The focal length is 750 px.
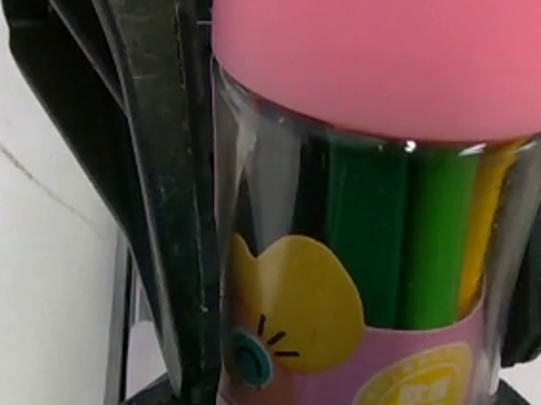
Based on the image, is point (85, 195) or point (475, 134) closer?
point (475, 134)

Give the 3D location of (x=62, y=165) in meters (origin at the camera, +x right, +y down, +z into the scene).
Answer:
(-0.133, -0.022, 0.515)

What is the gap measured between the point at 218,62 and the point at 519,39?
3.3cm

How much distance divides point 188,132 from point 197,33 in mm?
11

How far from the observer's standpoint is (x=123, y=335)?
1.478 ft

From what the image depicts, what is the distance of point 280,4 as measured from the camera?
7.7 centimetres

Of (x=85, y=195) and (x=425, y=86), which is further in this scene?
(x=85, y=195)

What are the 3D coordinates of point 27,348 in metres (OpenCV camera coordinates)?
(-0.133, 0.081, 0.426)

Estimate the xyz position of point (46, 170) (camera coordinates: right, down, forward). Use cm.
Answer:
(-14.1, -1.8, 50.9)

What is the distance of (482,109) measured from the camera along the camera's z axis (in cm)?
7.7

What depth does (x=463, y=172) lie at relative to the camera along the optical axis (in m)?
0.081

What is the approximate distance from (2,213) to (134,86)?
0.412 metres

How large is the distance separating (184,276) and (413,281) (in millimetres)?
29

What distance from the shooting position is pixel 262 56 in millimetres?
80

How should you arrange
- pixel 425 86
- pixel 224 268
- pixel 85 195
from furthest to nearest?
pixel 85 195 → pixel 224 268 → pixel 425 86

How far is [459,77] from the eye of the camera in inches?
2.96

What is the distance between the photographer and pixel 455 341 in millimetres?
92

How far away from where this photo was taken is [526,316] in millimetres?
107

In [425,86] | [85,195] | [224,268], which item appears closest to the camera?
[425,86]

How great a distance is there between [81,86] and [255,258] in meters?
0.056

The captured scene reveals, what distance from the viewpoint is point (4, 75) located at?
54.9 centimetres
